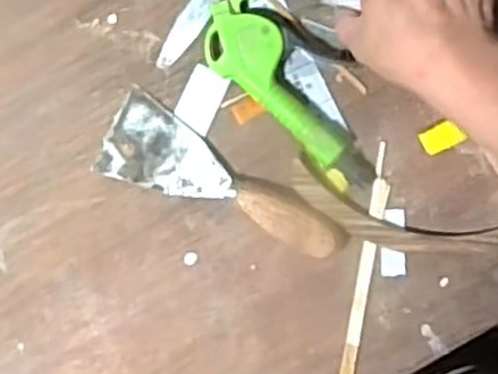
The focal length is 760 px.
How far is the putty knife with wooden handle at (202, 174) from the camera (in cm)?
54.5
